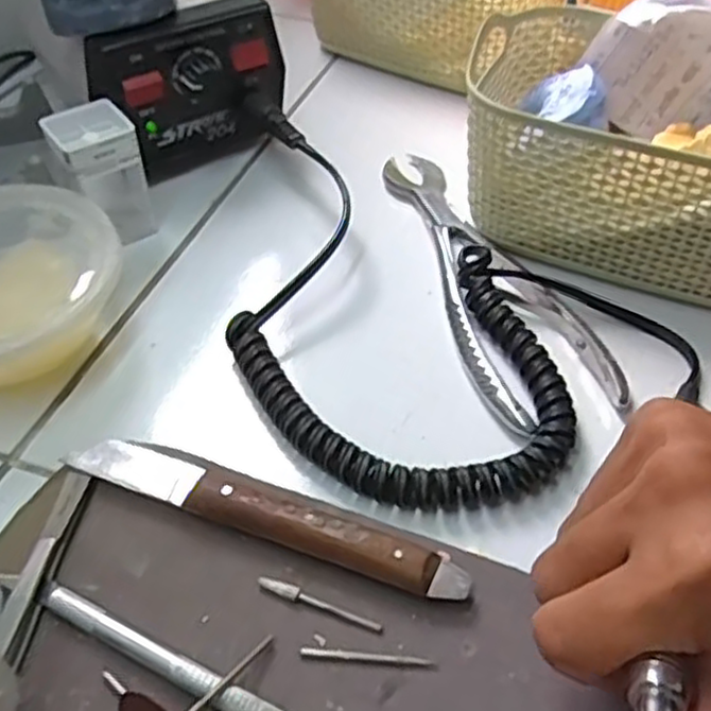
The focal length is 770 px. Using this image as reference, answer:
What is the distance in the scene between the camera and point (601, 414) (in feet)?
1.042

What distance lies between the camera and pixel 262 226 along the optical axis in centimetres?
40.8

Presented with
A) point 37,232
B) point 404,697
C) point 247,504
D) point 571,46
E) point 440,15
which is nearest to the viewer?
point 404,697

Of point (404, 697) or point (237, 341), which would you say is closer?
point (404, 697)

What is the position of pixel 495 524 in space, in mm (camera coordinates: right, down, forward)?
(51, 62, 285)

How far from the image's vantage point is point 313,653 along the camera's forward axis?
0.252 metres

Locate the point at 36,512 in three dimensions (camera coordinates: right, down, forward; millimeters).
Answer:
(-115, 56, 288)

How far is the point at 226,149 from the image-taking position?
1.427 feet

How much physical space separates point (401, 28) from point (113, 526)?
34.2 centimetres

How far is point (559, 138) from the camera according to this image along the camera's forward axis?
1.035 feet

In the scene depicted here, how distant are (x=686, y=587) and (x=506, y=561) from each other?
9.8 cm

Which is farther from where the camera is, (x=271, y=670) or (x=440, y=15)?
(x=440, y=15)

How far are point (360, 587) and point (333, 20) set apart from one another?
382 millimetres

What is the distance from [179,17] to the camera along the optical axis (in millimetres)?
387

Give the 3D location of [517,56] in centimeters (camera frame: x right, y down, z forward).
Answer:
(8.5, -15.8, 39.7)

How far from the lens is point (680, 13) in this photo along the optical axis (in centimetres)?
34.6

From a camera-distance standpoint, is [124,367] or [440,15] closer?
[124,367]

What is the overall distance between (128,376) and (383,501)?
0.128 meters

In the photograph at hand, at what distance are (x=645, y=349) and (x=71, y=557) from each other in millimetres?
246

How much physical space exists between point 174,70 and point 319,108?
0.342 feet

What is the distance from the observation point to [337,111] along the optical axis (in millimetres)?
471

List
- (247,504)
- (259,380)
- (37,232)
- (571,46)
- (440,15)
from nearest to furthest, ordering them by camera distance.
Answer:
1. (247,504)
2. (259,380)
3. (37,232)
4. (571,46)
5. (440,15)

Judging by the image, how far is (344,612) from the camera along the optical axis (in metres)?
0.260
